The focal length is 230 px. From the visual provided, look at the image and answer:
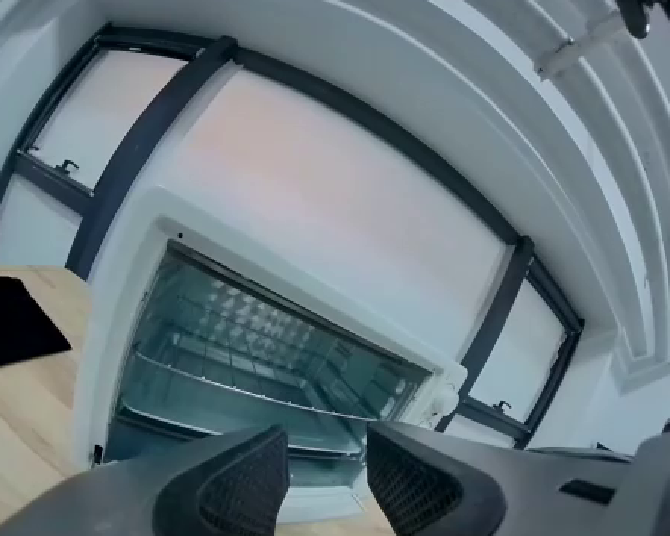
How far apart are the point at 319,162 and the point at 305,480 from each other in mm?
948

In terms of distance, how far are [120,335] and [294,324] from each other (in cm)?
33.0

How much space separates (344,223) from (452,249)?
19.45 inches

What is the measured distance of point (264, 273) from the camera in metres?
0.149

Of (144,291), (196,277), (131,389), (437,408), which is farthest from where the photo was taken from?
(196,277)

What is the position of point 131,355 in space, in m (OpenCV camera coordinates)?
(-0.159, 0.061, 0.133)

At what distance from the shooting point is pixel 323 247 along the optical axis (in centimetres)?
85.2

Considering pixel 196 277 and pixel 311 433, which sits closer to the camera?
pixel 311 433

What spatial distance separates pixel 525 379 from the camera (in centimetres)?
103.5

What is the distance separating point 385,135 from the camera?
0.924 metres

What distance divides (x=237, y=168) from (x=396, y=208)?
62.7 cm

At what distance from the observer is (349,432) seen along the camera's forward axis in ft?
0.949

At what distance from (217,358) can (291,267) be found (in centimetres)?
28.9

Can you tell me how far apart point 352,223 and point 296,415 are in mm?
716

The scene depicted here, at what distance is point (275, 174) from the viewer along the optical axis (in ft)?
2.737

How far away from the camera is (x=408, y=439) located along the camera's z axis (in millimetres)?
64

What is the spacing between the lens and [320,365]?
438 mm

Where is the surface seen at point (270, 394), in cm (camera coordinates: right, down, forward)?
(-10.8, 20.8, 33.4)

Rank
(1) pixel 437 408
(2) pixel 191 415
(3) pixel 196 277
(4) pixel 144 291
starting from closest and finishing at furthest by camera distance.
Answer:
(4) pixel 144 291
(2) pixel 191 415
(1) pixel 437 408
(3) pixel 196 277

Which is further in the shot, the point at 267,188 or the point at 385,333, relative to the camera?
the point at 267,188

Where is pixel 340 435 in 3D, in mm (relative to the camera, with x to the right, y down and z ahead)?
(10, 246, 282)

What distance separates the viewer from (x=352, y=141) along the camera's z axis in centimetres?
91.1

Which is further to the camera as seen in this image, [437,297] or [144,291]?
[437,297]
